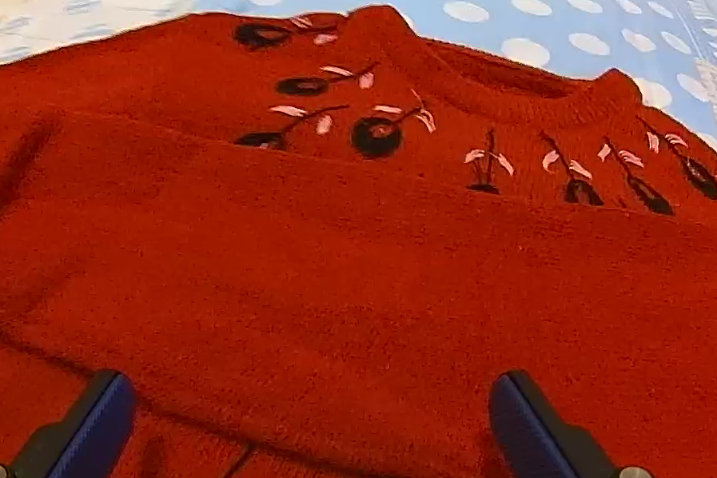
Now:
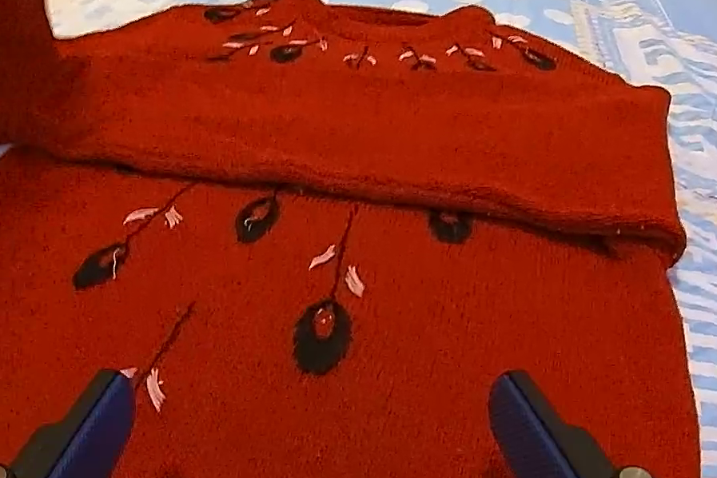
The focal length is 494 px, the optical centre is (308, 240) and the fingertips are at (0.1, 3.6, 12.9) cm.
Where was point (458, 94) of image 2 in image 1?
[638, 260]
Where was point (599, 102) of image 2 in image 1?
out of view
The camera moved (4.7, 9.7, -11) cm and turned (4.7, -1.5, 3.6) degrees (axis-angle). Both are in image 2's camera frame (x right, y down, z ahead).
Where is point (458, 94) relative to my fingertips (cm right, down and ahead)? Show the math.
In image 1: (638, 260)
Lens distortion: too large to triangulate
Estimated depth ≈ 26.8 cm
Right of the camera ≈ 8.7 cm
Down from the camera ≈ -8.4 cm
Offset = (right, down, depth) - fingertips = (8.7, -8.4, 26.8) - (0.1, 3.6, 12.9) = (8.6, -12.0, 13.9) cm
If I closed now, would that point be between the fingertips? no
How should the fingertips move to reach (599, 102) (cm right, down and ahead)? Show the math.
In image 1: out of view, so can't triangulate
Estimated depth ≈ 25.0 cm
Right of the camera ≈ 17.4 cm
Down from the camera ≈ -8.2 cm
Offset = (right, down, depth) - fingertips = (17.4, -8.2, 25.0) - (0.1, 3.6, 12.9) = (17.3, -11.8, 12.1) cm
If I closed now, would that point be between the fingertips? no
